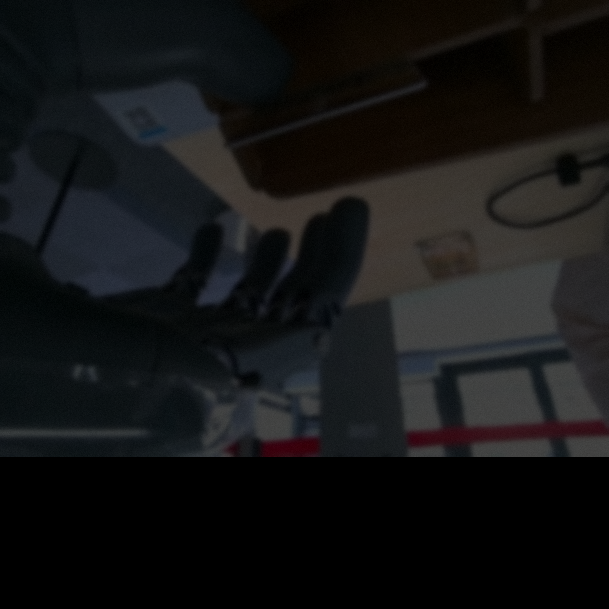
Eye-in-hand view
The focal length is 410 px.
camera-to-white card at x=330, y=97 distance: 12.9 centimetres
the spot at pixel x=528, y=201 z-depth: 39.2 centimetres
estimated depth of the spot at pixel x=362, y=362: 101.8 centimetres
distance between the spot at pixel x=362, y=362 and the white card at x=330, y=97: 97.4 centimetres
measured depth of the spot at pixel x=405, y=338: 290.8 centimetres
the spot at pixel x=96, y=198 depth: 155.5 centimetres
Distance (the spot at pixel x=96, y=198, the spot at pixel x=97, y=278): 74.6 centimetres
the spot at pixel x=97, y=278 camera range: 212.5 centimetres
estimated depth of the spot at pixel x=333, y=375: 101.5 centimetres
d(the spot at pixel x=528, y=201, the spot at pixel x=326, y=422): 75.9 centimetres
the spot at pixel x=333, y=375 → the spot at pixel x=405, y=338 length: 203.9 centimetres
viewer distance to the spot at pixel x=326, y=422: 95.6 centimetres
